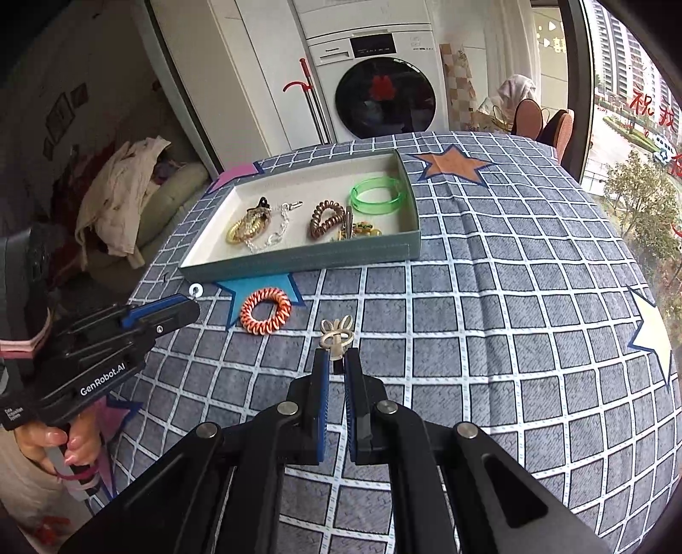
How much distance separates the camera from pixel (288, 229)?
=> Somewhere near 0.329 m.
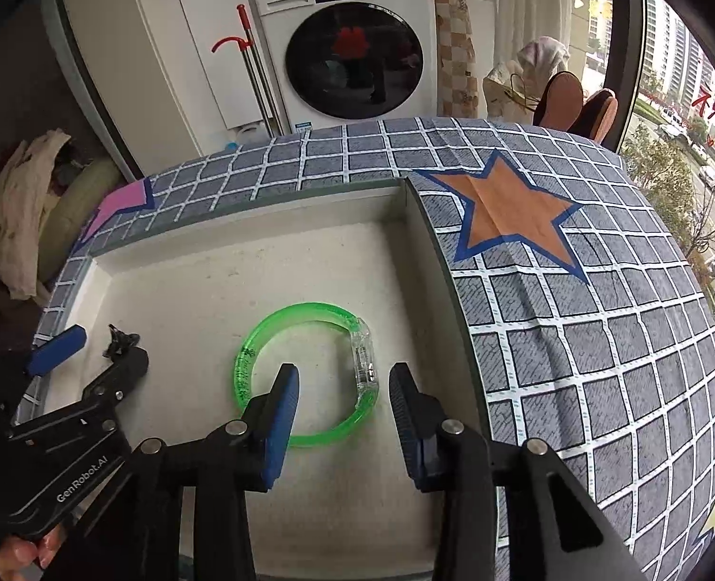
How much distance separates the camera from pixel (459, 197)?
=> Somewhere near 0.214 m.
